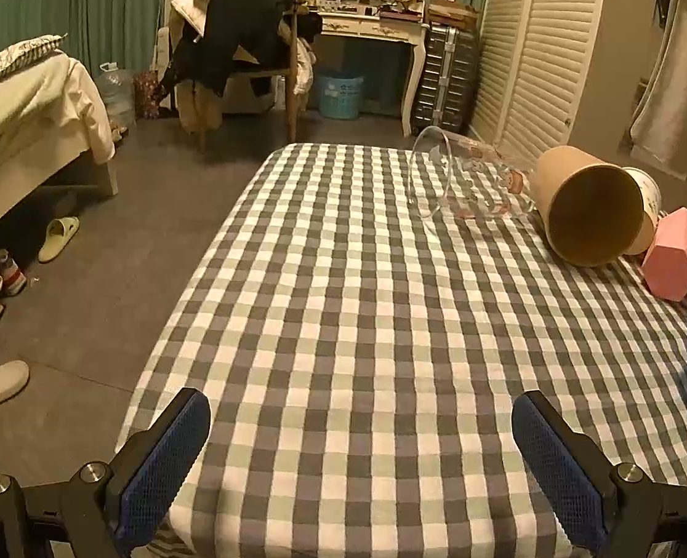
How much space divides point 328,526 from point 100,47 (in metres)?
3.63

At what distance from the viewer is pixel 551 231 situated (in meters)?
0.26

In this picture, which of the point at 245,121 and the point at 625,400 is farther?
the point at 245,121

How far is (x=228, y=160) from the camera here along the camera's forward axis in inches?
64.40

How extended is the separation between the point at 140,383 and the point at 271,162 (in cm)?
26.5

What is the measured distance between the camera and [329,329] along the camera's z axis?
0.19 meters

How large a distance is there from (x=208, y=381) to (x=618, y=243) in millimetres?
308

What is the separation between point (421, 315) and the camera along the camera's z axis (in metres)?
0.20

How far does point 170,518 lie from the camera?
4.23 inches

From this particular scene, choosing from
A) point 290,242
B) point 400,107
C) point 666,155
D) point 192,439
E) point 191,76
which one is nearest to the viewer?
point 192,439

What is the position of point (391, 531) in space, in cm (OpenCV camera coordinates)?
(1.6, 9.0, 11.2)

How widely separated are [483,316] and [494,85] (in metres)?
2.07

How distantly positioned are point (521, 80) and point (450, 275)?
174.2 centimetres

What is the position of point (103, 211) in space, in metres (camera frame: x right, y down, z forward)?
(-0.930, -0.264, 1.237)

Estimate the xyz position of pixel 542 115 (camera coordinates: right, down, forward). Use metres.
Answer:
(0.788, -0.662, 1.267)

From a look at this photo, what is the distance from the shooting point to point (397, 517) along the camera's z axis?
4.61 inches

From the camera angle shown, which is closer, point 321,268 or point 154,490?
point 154,490

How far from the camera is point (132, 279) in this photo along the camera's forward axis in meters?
0.97

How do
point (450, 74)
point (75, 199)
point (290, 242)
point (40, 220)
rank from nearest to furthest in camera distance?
point (290, 242) < point (40, 220) < point (75, 199) < point (450, 74)

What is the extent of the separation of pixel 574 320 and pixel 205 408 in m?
0.22

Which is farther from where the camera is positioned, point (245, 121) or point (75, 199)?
point (245, 121)

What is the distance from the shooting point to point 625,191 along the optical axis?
0.23 metres

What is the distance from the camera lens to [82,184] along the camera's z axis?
1.27 metres
